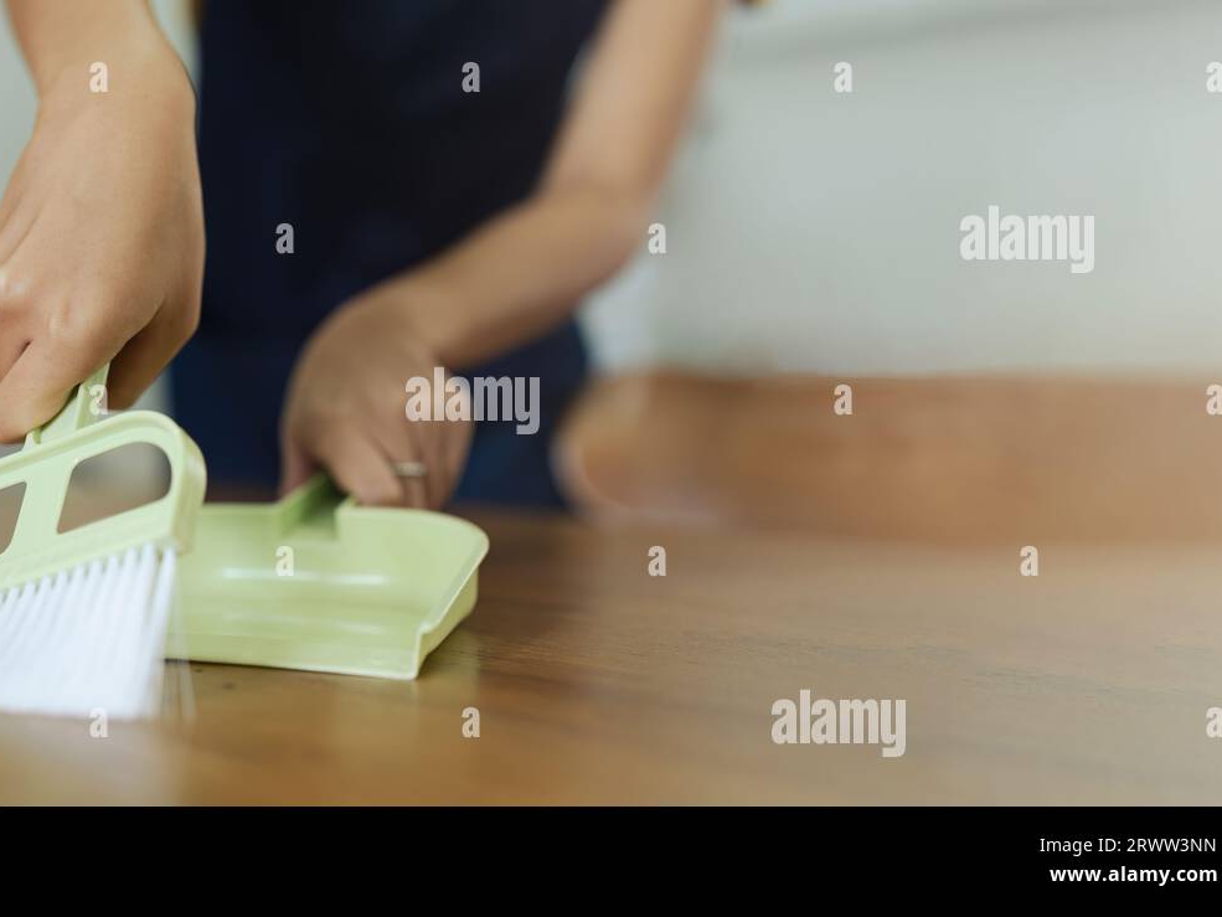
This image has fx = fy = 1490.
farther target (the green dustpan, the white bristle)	the green dustpan
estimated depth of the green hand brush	53.5 cm
